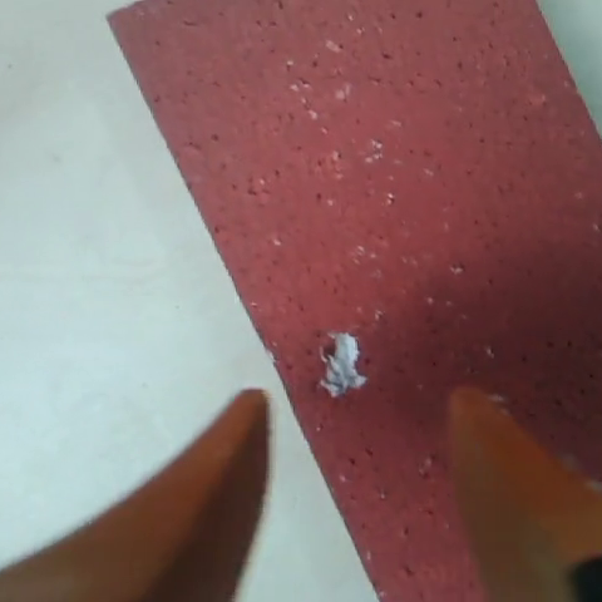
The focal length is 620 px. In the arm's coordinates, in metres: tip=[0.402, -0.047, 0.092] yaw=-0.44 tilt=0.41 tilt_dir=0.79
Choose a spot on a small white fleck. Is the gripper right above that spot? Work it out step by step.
Small white fleck: at (341, 364)
Spot straight below the gripper: (333, 394)
Offset right in the image ≈ 0.003 m
Offset up in the image ≈ 0.008 m
Image right, in the arm's axes = (cos(yaw), sin(yaw)) = (cos(-0.44), sin(-0.44)) = (0.905, -0.426)
Image up, in the arm's axes = (-sin(yaw), cos(yaw)) = (0.426, 0.905)
Move = offset right × image right + offset up × image up = 0.003 × (0.905, -0.426) + 0.008 × (0.426, 0.905) = (0.006, 0.006) m
New position = tip + move = (0.402, -0.047) + (0.006, 0.006) = (0.408, -0.041) m
Length of the move = √(0.006² + 0.006²) = 0.008 m
Lined up (within 0.02 m)? 0.008 < 0.02, so yes
